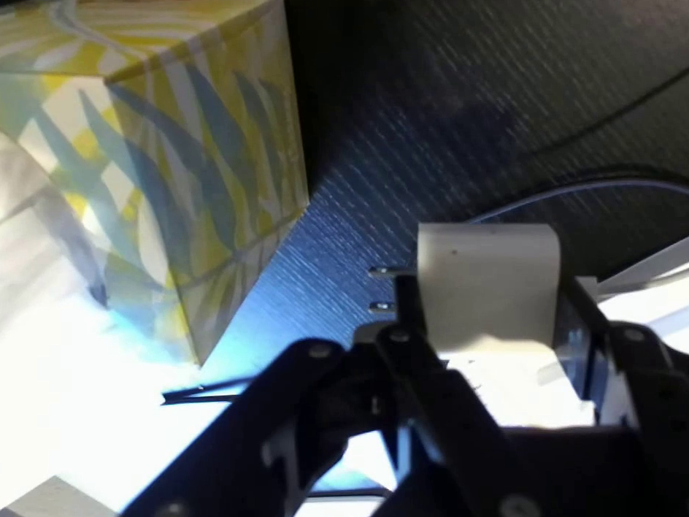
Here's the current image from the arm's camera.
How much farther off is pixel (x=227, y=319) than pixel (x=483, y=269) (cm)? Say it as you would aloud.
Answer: Six centimetres.
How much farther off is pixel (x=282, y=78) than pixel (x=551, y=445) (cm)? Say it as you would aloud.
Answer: Fifteen centimetres.
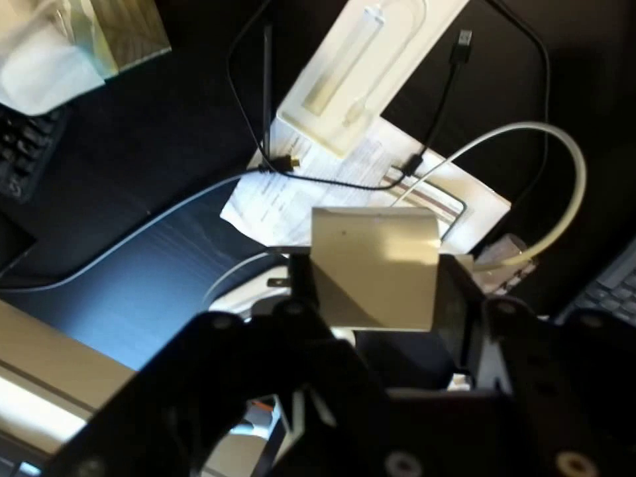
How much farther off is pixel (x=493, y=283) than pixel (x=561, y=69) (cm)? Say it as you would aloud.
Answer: Twelve centimetres.
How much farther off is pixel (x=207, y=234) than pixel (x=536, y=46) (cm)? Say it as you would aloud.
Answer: Fifteen centimetres.
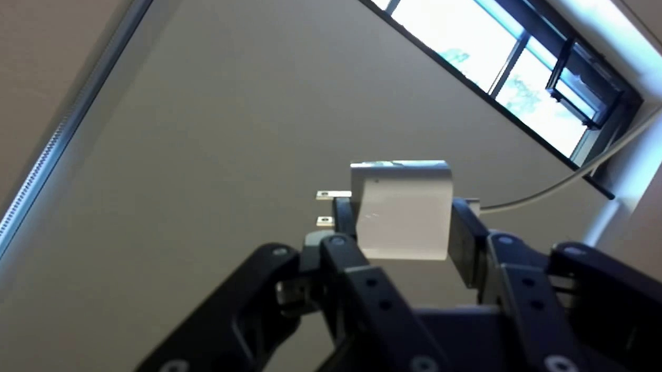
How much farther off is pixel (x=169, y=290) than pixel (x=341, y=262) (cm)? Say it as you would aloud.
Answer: Sixty-one centimetres.
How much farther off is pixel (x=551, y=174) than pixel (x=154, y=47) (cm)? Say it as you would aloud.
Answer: Twenty-eight centimetres.
